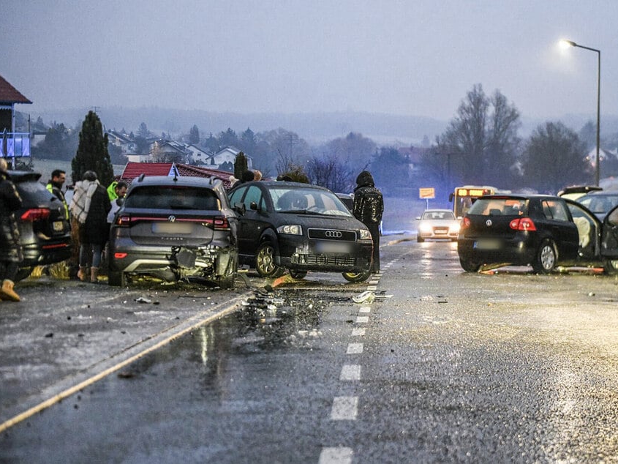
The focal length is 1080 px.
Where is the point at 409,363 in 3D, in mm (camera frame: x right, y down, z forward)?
(844, 1098, 9030)

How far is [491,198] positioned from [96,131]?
32.6 metres

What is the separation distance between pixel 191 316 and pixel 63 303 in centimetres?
183

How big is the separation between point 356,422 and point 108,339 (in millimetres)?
3912

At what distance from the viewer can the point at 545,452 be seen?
5.85m

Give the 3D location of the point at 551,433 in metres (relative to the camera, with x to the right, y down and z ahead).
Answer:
(1.43, 1.18, 6.33)

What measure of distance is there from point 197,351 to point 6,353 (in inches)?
63.6

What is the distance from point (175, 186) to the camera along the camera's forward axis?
15.4 m

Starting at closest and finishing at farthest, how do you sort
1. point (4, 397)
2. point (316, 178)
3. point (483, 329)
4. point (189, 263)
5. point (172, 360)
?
point (4, 397) → point (172, 360) → point (483, 329) → point (189, 263) → point (316, 178)

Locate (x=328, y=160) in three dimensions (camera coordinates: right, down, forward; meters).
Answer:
(1.12, -4.20, 63.62)

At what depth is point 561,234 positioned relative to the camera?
21494mm

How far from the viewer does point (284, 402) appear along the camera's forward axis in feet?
23.5

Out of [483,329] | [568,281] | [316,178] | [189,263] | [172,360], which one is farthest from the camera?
[316,178]

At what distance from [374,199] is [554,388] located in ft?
40.3

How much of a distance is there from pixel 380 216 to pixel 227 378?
12206mm

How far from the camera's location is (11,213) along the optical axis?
12.9 metres

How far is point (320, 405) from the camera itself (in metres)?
7.11

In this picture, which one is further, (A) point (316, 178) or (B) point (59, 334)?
(A) point (316, 178)

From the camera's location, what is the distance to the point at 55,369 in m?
8.08

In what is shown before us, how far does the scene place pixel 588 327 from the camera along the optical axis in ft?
39.0

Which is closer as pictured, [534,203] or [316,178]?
[534,203]

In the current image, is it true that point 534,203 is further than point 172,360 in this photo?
Yes

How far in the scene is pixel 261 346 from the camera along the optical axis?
990 cm
